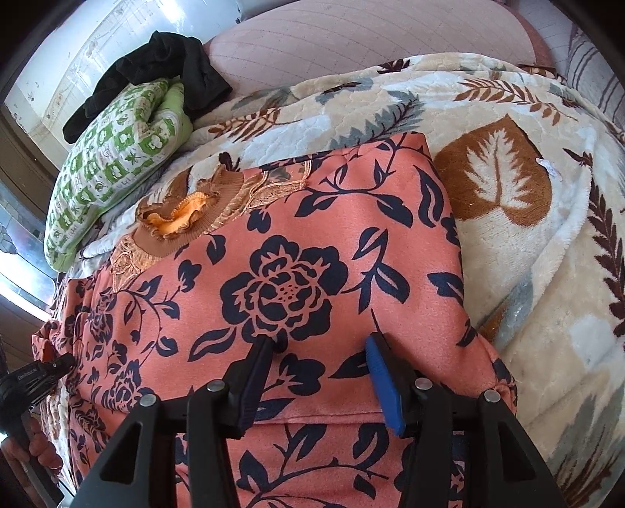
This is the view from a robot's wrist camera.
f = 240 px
[request] Estimate how far from the lens the spot at (269, 117) is. Answer in cm. Format: JSON
[reply] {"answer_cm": 28.4}
[request] How far is the blanket at (508, 234) located from the collar at (175, 218) (cm)? Format: JSON
[reply] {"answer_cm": 31.0}
[request] What's the distance to the spot at (129, 279) from the camera position (cm)? Format: JSON
[reply] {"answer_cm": 21.5}
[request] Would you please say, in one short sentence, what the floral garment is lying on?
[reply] It is lying on a cream blanket with a leaf print.
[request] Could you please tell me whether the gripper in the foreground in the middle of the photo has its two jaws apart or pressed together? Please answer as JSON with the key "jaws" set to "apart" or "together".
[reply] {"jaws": "apart"}
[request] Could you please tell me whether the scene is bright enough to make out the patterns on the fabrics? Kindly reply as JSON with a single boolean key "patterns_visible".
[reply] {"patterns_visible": true}
